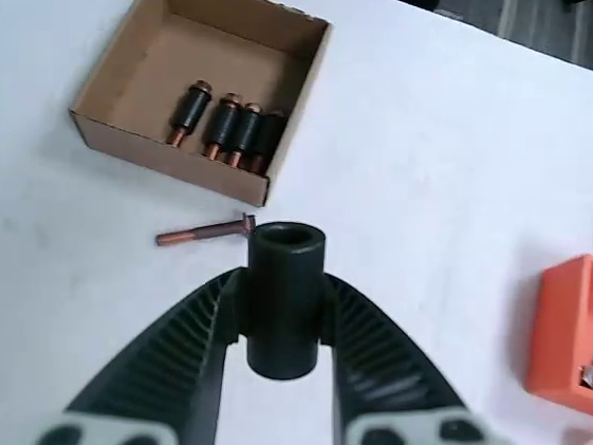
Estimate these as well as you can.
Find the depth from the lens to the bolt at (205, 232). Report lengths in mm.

356 mm

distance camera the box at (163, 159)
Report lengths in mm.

355 mm

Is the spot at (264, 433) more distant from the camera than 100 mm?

yes

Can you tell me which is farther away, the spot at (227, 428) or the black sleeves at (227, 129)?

the black sleeves at (227, 129)

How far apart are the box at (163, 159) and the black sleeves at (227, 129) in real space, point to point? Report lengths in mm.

58 mm

